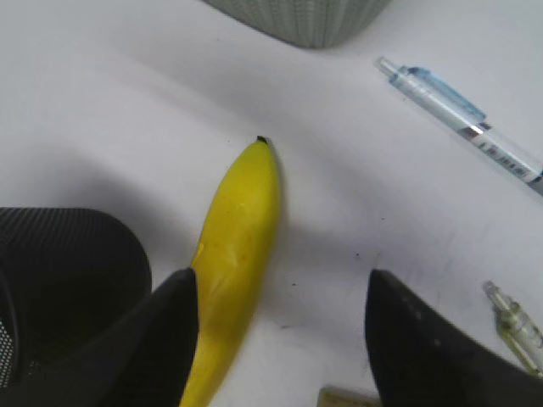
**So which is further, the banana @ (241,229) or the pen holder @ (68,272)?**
banana

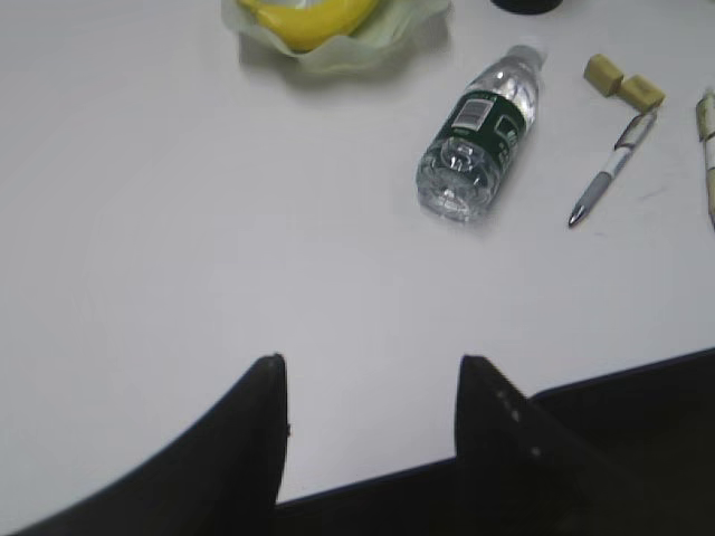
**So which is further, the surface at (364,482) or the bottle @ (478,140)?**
bottle @ (478,140)

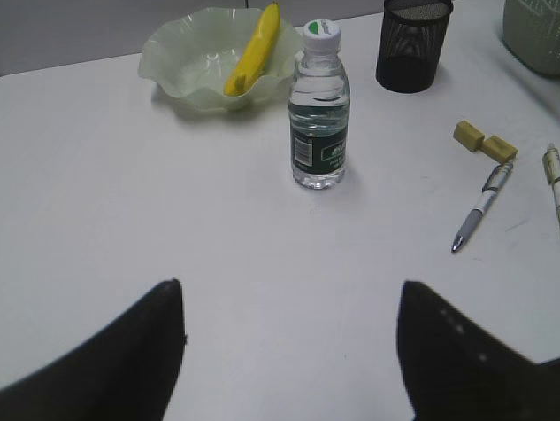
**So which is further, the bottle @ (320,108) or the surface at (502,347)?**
bottle @ (320,108)

